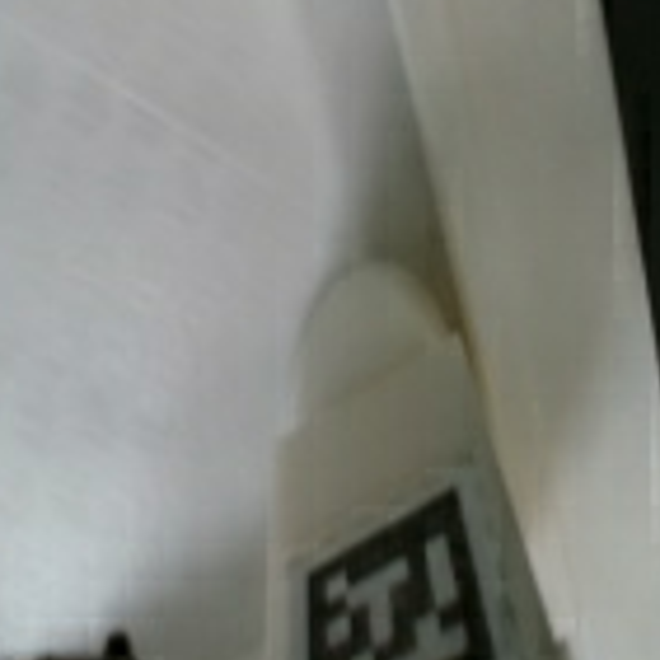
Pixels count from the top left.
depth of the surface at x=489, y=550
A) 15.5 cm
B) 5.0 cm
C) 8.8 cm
C
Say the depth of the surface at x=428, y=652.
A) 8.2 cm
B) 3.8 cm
A
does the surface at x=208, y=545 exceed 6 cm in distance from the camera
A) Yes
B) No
A
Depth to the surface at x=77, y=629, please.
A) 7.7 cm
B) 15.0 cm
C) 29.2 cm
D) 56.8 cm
B
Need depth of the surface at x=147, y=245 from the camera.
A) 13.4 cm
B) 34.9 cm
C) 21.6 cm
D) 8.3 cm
A
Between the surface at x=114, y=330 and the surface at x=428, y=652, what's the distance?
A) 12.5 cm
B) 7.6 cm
B
